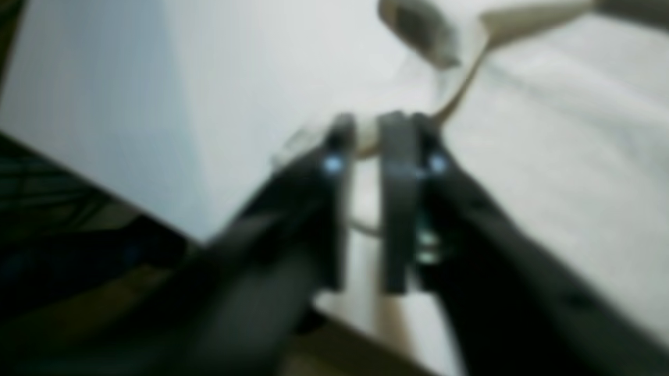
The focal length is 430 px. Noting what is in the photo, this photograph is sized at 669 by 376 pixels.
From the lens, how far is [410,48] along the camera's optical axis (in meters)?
0.20

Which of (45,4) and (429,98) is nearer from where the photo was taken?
(429,98)

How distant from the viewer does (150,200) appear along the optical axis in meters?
0.26

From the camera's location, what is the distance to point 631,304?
16.6 centimetres

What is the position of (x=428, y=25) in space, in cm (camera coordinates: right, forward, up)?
(4.4, 19.0, 7.6)

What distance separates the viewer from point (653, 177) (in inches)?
6.35

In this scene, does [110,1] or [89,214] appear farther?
[89,214]

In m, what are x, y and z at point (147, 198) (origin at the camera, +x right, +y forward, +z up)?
(-0.109, 0.263, -0.006)

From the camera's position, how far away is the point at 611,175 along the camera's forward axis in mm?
168

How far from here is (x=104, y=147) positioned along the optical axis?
0.27 meters

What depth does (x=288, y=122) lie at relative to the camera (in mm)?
224

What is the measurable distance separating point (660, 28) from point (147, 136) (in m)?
0.27

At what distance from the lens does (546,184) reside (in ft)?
0.58

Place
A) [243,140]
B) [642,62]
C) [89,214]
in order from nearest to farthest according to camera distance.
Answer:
[642,62] → [243,140] → [89,214]

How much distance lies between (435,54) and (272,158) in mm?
99

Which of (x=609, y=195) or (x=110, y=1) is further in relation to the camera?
(x=110, y=1)

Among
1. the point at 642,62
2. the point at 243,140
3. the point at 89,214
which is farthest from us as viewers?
the point at 89,214

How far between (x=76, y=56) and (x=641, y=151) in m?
0.32

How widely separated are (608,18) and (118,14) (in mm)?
267

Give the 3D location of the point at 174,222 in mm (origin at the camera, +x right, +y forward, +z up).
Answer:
(-91, 256, -20)

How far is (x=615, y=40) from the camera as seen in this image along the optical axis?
0.16 metres

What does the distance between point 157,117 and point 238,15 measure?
0.08m

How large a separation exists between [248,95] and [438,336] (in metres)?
0.16
